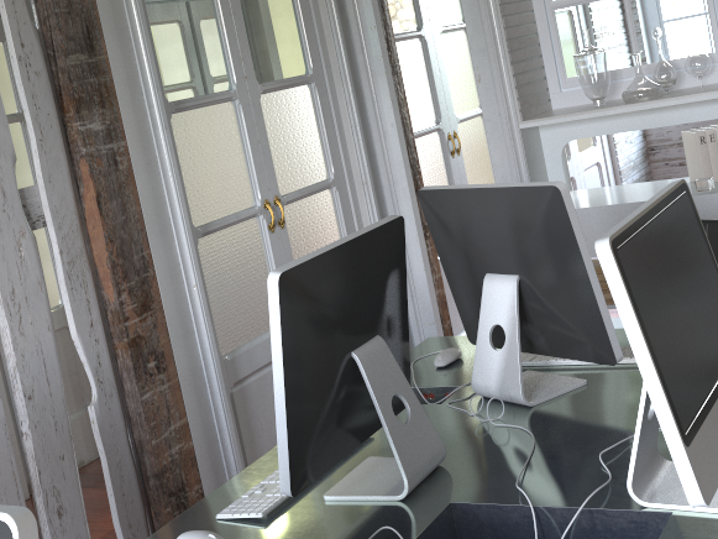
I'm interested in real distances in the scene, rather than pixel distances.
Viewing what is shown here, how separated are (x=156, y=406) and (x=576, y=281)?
142 cm

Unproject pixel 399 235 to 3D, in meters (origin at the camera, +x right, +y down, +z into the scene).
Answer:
(0.08, -0.07, 2.27)

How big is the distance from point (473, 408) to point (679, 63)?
2129 mm

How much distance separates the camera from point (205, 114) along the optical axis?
3.61m

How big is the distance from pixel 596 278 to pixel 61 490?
1.54 metres

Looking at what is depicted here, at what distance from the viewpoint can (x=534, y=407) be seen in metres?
2.44

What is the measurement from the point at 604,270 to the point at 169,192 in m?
1.95

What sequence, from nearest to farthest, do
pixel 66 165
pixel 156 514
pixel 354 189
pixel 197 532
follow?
pixel 197 532, pixel 66 165, pixel 156 514, pixel 354 189

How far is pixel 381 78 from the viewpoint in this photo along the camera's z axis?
432cm

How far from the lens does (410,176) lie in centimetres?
442

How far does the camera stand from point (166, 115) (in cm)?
330

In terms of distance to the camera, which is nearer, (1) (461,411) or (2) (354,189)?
(1) (461,411)

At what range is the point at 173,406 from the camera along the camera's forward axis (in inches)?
130

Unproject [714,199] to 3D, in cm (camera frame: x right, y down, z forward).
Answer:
(123, -24, 383)

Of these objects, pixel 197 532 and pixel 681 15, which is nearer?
pixel 197 532

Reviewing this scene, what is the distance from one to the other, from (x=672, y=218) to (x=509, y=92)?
7.43 feet

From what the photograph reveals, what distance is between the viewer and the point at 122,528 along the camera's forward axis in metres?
3.14

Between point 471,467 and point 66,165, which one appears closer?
point 471,467

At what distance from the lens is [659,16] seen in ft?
13.4

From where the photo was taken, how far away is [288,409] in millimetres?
1959

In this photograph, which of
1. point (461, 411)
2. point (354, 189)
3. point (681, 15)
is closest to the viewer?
point (461, 411)

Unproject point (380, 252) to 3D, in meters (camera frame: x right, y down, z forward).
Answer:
(0.04, -0.03, 2.19)

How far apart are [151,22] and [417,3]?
1878 mm
